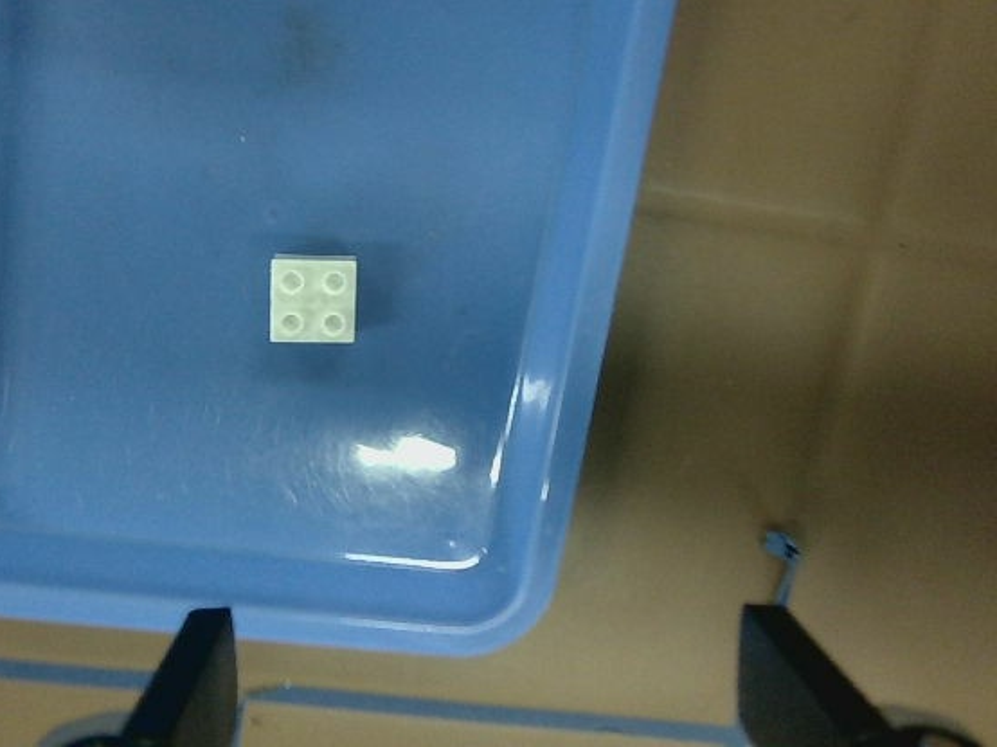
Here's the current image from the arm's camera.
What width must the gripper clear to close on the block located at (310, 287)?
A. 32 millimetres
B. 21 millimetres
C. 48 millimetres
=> A
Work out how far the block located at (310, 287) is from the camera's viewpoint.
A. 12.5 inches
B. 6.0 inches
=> A
